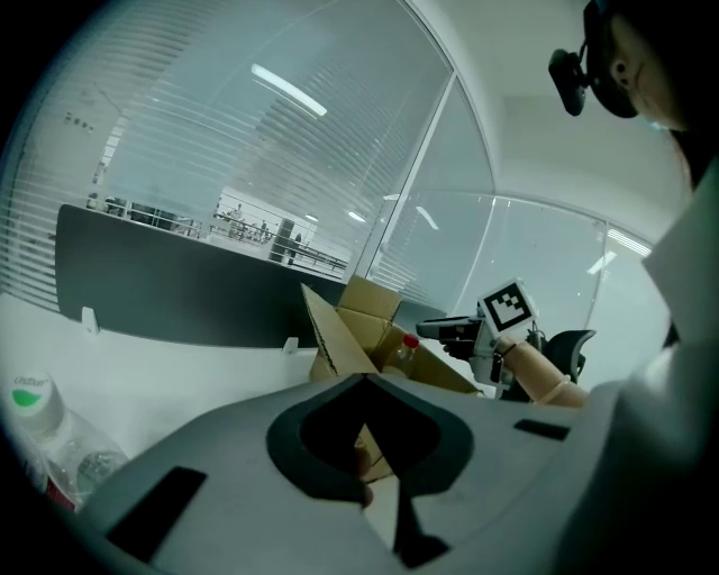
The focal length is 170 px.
Question: What's the distance from my viewpoint to the box near (361, 331), in millimetres?
Answer: 458 mm.

Question: Which object, the spot at (462, 291) or the red cap near (410, 341), has more distance to the camera?
Answer: The spot at (462, 291).

Question: Is the gap between the camera and the spot at (349, 190) smaller than 1000 mm? Answer yes or no.
Answer: Yes.

Question: closer one? the spot at (254, 207) / the spot at (364, 145)
Answer: The spot at (254, 207).

Question: distance camera the spot at (355, 302)
Answer in millimetres.
Answer: 421 mm.

